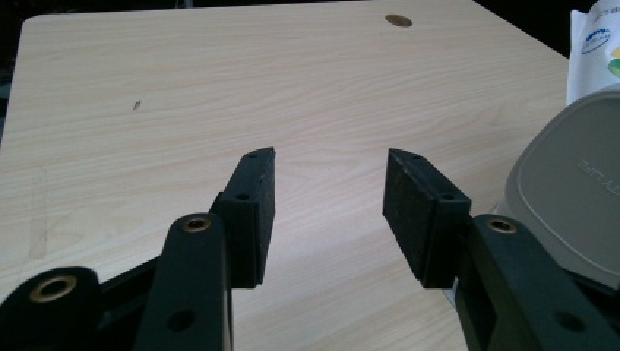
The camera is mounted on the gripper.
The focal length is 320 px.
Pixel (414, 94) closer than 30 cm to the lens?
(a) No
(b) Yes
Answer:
(a)
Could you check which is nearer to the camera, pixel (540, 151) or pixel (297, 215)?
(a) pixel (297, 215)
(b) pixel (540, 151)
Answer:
(b)
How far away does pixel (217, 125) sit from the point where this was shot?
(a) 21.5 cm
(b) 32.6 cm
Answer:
(b)
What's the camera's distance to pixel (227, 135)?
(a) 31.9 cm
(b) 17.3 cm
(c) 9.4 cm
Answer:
(a)
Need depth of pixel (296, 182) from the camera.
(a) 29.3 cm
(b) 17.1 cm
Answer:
(a)
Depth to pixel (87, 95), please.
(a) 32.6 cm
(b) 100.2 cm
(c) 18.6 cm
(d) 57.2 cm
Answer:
(a)
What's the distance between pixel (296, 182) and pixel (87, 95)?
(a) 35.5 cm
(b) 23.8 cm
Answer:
(b)
